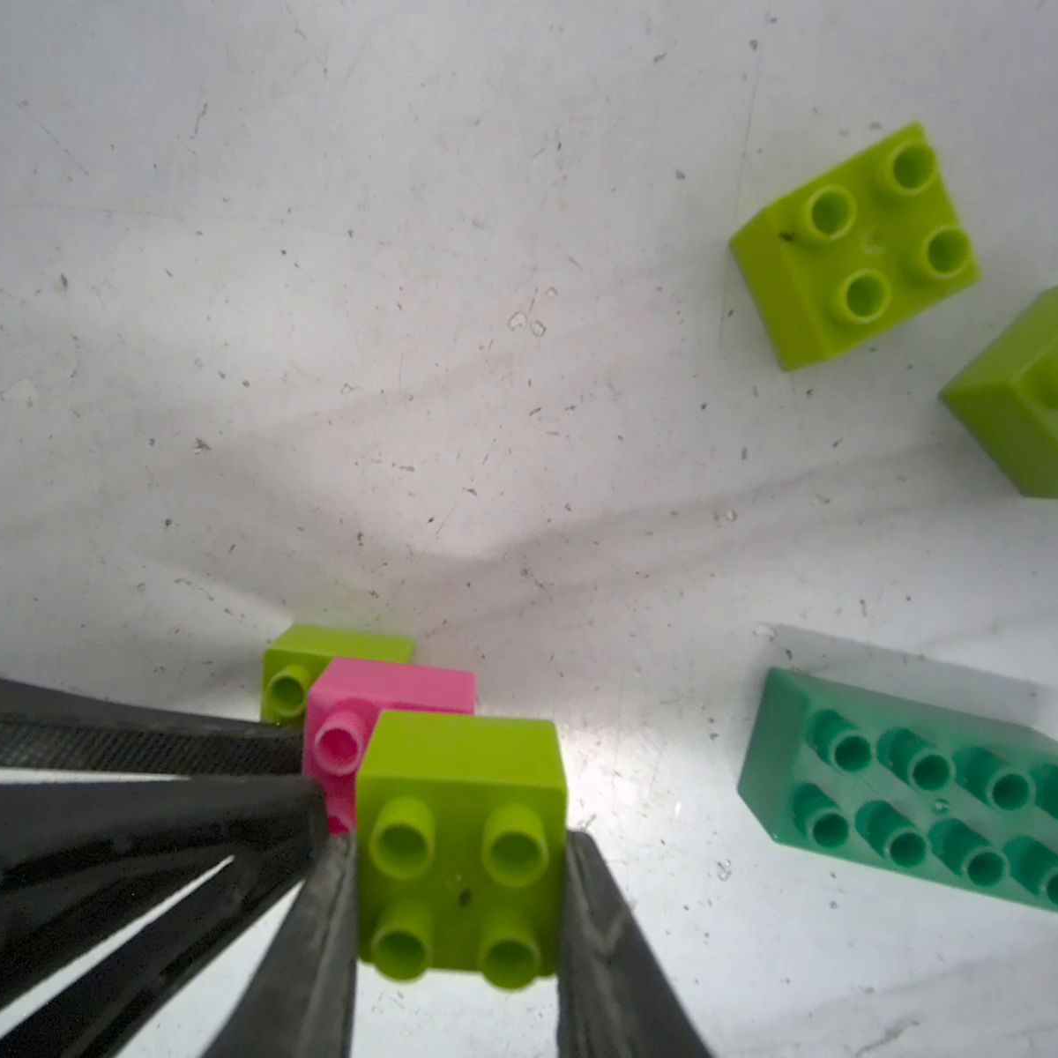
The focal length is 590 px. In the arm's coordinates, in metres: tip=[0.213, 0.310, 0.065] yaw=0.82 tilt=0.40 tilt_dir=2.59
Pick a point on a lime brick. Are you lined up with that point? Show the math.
Lime brick: at (463, 825)
Going straight down, the gripper lands at: (469, 865)
Error right in the picture: about 0.000 m
Error up in the picture: about 0.011 m
Picture right, in the arm's axes = (cos(yaw), sin(yaw)) = (cos(0.82), sin(0.82)) = (0.682, 0.731)
Picture up, in the arm's axes = (-sin(yaw), cos(yaw)) = (-0.731, 0.682)
Move = error right * picture right + error up * picture up = 0.000 * (0.682, 0.731) + 0.011 * (-0.731, 0.682) = (-0.008, 0.008) m
New position = tip + move = (0.213, 0.310) + (-0.008, 0.008) = (0.205, 0.318) m
Length of the move = sqrt((-0.008)^2 + 0.008^2) = 0.011 m
Lined up (within 0.02 m)? 0.011 < 0.02, so yes
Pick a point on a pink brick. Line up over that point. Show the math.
Pink brick: at (388, 697)
Going straight down, the gripper lands at: (469, 865)
Error right in the picture: about -0.016 m
Error up in the picture: about 0.019 m
Picture right, in the arm's axes = (cos(yaw), sin(yaw)) = (cos(0.82), sin(0.82)) = (0.682, 0.731)
Picture up, in the arm's axes = (-sin(yaw), cos(yaw)) = (-0.731, 0.682)
Move = error right * picture right + error up * picture up = -0.016 * (0.682, 0.731) + 0.019 * (-0.731, 0.682) = (-0.025, 0.001) m
New position = tip + move = (0.213, 0.310) + (-0.025, 0.001) = (0.188, 0.311) m
Length of the move = sqrt((-0.025)^2 + 0.001^2) = 0.025 m
Already lined up (within 0.02 m)? 0.025 >= 0.02, so no
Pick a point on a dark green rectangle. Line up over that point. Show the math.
Dark green rectangle: at (921, 787)
Going straight down, the gripper lands at: (469, 865)
Error right in the picture: about 0.090 m
Error up in the picture: about 0.000 m
Picture right, in the arm's axes = (cos(yaw), sin(yaw)) = (cos(0.82), sin(0.82)) = (0.682, 0.731)
Picture up, in the arm's axes = (-sin(yaw), cos(yaw)) = (-0.731, 0.682)
Move = error right * picture right + error up * picture up = 0.090 * (0.682, 0.731) + 0.000 * (-0.731, 0.682) = (0.061, 0.066) m
New position = tip + move = (0.213, 0.310) + (0.061, 0.066) = (0.274, 0.376) m
Length of the move = sqrt(0.061^2 + 0.066^2) = 0.090 m
Already lined up (within 0.02 m)? 0.090 >= 0.02, so no
